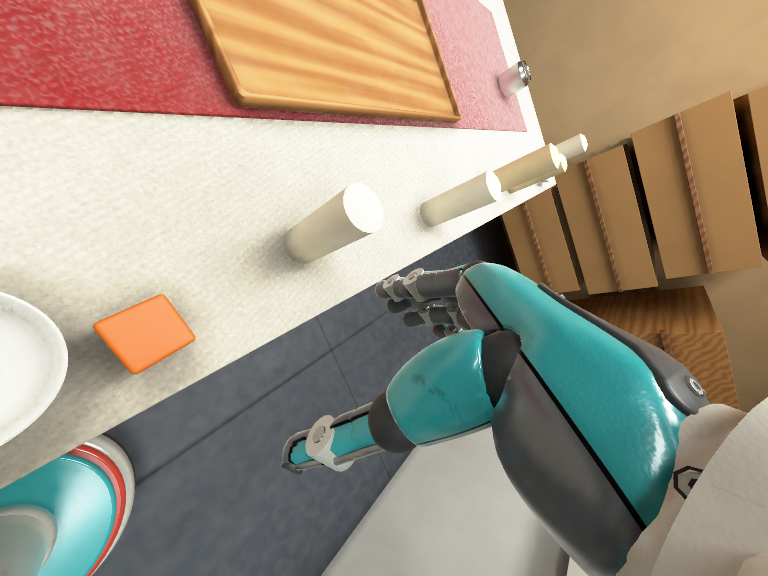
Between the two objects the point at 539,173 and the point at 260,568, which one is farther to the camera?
the point at 260,568

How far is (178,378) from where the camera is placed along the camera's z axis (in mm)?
275

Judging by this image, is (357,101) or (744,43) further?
(744,43)

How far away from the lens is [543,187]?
51.46 inches

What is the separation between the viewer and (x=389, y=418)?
0.064 metres

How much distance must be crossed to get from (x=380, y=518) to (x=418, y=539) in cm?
20.7

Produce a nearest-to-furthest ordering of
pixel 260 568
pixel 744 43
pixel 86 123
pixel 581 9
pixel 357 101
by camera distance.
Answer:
pixel 86 123, pixel 357 101, pixel 260 568, pixel 744 43, pixel 581 9

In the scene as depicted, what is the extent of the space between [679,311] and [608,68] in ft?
5.830

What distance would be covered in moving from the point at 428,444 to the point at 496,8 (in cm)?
185.0

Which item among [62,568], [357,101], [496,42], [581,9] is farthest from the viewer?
[581,9]

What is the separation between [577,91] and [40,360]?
119.30 inches

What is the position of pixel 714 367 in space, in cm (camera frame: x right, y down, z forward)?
(193.6, 46.6, 160.4)

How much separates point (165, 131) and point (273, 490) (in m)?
1.162

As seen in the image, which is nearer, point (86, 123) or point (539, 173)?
point (86, 123)

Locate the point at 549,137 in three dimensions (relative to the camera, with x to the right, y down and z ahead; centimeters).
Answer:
(140.6, -127.9, 232.6)

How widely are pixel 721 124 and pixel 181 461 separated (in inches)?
101.73

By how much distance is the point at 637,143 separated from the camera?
1467 millimetres

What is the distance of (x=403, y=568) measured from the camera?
0.979 m

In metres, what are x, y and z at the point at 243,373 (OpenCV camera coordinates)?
(-0.512, 0.311, 0.997)

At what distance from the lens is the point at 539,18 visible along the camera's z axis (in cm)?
209.7

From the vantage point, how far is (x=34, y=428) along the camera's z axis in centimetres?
21.1

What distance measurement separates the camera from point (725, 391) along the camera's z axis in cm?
161.3

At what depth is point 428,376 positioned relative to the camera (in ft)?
0.190
